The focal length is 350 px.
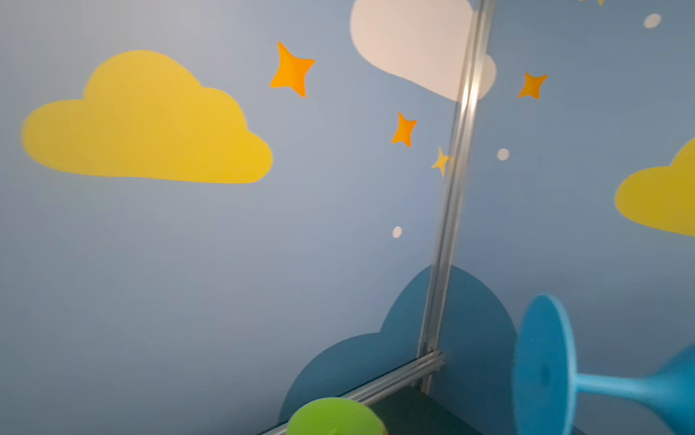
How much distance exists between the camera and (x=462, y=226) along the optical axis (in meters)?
0.815

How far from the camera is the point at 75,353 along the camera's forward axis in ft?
1.430

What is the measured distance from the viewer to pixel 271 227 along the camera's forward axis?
559 millimetres

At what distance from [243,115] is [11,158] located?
0.222m

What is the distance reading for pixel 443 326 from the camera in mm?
867

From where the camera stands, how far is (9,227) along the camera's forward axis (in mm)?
386

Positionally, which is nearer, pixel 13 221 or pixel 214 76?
pixel 13 221

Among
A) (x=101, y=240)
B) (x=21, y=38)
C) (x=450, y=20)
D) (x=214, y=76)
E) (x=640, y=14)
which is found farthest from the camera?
(x=450, y=20)

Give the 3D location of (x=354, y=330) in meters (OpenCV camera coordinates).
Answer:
(0.019, 0.223, 0.728)

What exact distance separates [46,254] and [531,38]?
80.6 centimetres

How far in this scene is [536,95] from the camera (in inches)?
26.69

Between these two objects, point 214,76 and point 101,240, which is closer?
point 101,240

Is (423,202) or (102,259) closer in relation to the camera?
(102,259)

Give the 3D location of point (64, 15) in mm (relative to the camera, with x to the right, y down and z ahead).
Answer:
(-253, -169, 384)

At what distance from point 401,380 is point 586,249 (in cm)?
48.1

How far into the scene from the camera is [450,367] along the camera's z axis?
2.796 ft

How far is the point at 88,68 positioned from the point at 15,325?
0.823ft

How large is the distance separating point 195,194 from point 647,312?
0.725 metres

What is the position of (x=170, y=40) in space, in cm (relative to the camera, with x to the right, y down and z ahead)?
(-18.7, -17.6, 43.7)

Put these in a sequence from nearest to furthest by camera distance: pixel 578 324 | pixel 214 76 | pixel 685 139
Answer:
pixel 214 76
pixel 685 139
pixel 578 324

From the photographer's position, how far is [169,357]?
50.3 centimetres

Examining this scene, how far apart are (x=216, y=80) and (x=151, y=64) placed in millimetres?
67

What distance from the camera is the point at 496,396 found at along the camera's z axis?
0.756 metres
